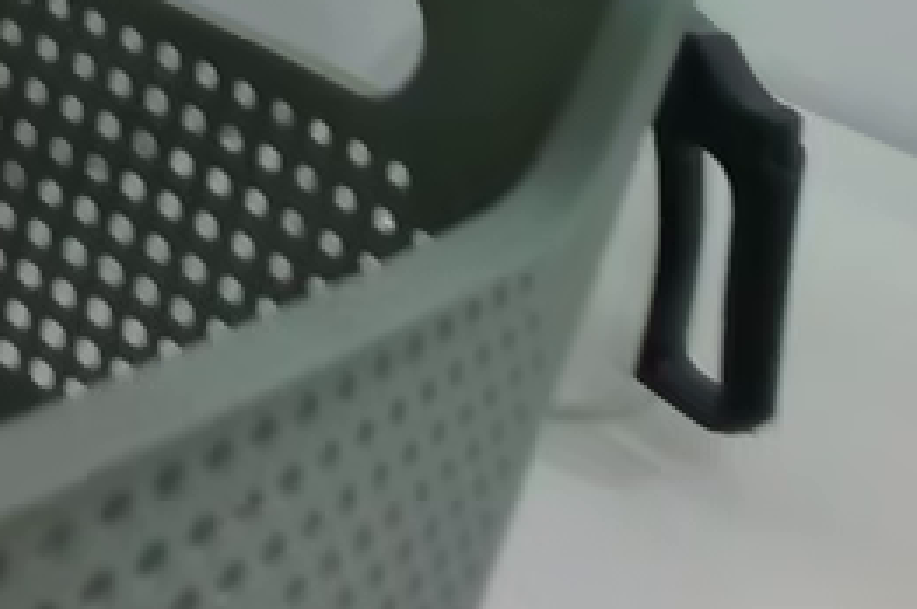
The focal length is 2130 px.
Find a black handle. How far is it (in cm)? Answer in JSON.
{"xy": [719, 113], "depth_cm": 57.2}
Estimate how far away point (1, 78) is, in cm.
47.3
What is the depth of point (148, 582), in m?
0.250
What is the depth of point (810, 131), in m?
0.946
